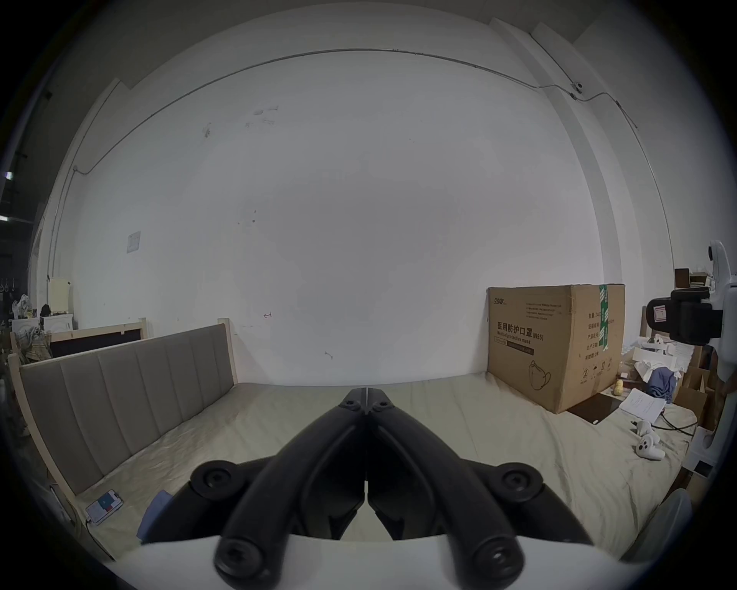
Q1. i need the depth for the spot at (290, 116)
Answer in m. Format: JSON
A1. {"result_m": 1.110}

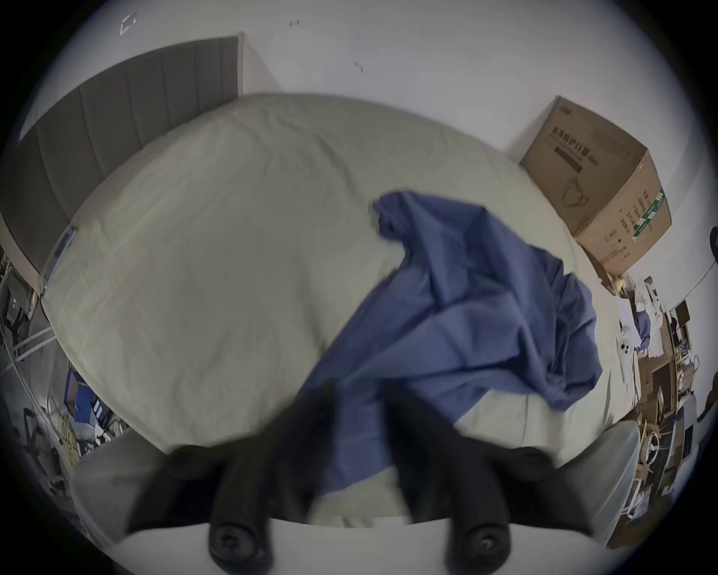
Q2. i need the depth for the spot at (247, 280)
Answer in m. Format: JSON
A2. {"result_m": 0.184}

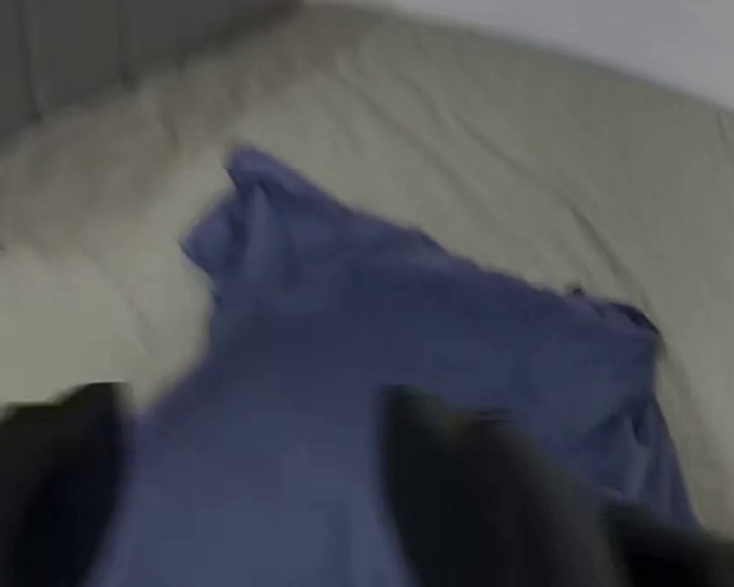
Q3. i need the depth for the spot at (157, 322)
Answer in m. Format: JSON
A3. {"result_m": 0.356}

